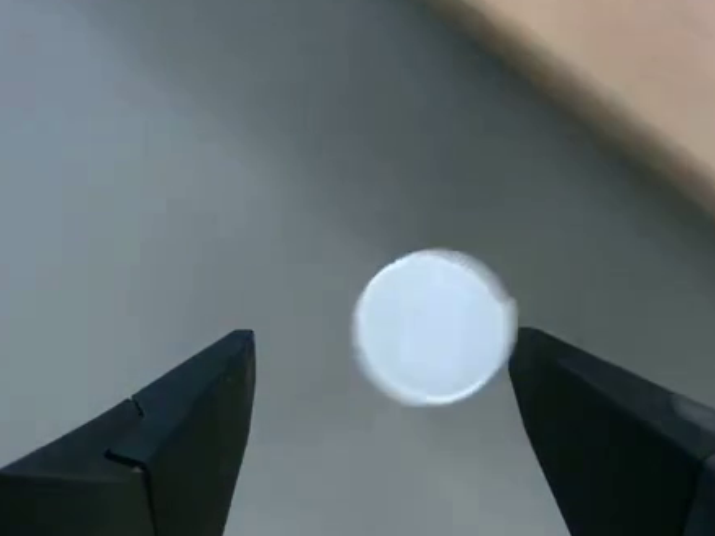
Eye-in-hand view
Euclidean point (293, 380)–the white-capped bottle seen at (434, 326) (centimetres): 7.6
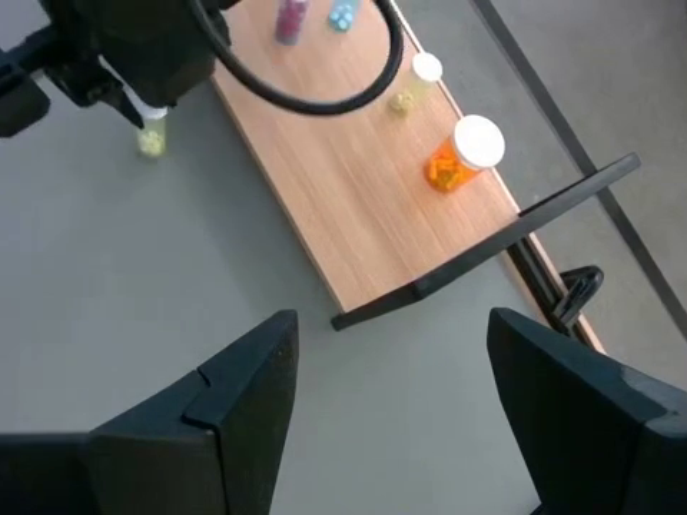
Euclidean the small yellowish bottle seen at (404, 97)–point (540, 179) (centimetres): 126.4
